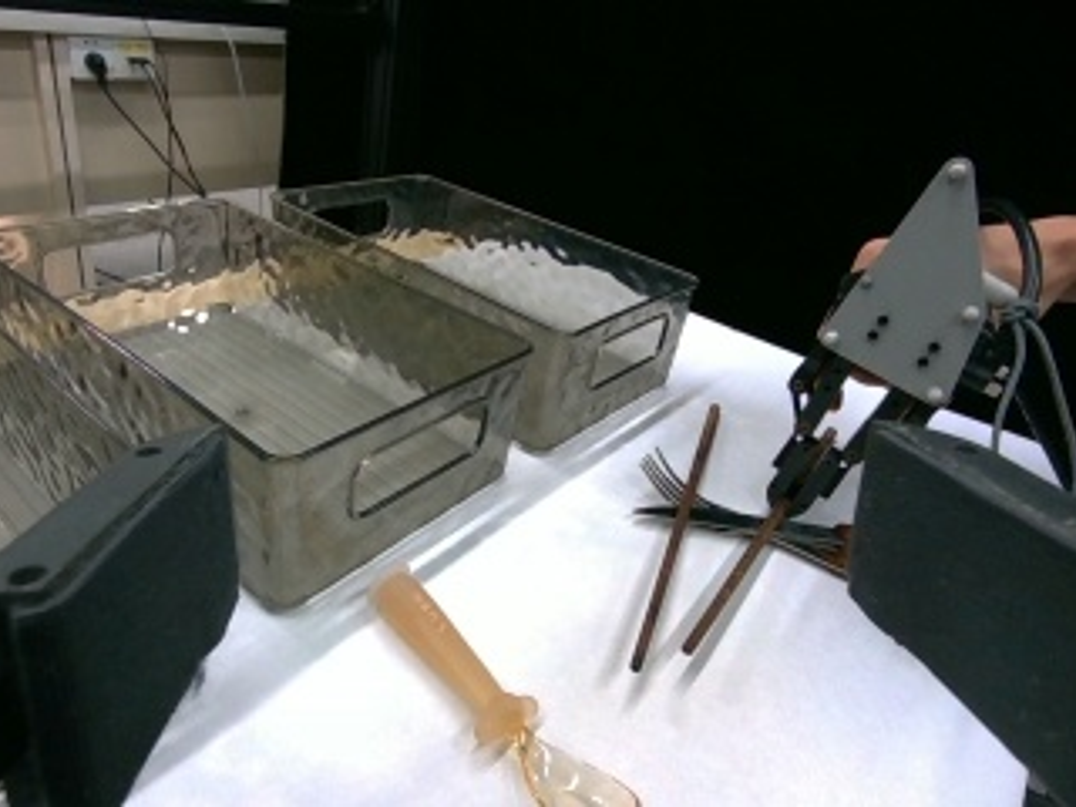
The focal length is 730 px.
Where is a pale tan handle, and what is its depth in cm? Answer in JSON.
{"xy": [506, 714], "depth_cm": 25.3}
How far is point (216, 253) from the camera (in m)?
0.484
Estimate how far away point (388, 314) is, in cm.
40.9
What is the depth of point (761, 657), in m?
0.302
